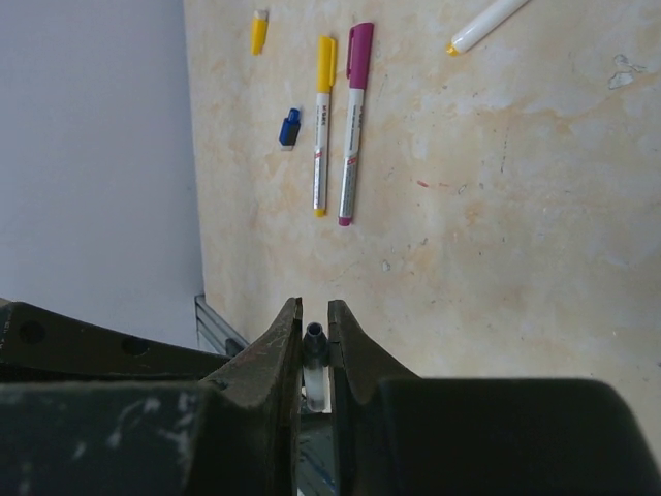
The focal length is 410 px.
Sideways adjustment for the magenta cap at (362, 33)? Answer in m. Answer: Right by 0.025 metres.
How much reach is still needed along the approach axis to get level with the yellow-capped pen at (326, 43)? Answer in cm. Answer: 23.5 centimetres.
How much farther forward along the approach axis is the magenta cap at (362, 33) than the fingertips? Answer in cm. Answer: 20.1 centimetres.
